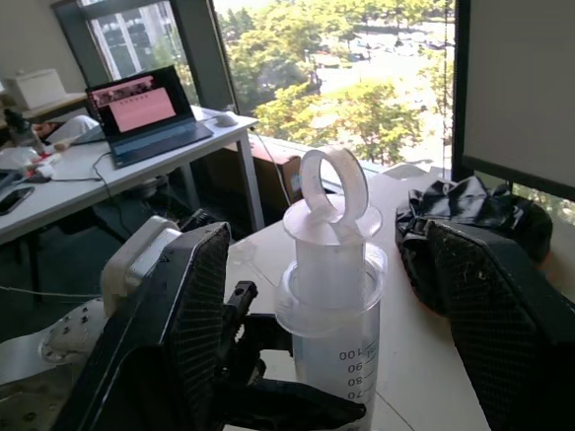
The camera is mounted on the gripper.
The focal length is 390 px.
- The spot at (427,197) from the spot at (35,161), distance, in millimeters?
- 1181 millimeters.
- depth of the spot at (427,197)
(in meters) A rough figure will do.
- 0.58 meters.
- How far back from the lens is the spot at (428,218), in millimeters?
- 540 millimeters.
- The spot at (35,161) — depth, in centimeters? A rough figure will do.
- 121 centimeters.
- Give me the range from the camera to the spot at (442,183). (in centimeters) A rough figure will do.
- 61 centimeters.
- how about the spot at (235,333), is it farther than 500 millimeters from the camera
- No.
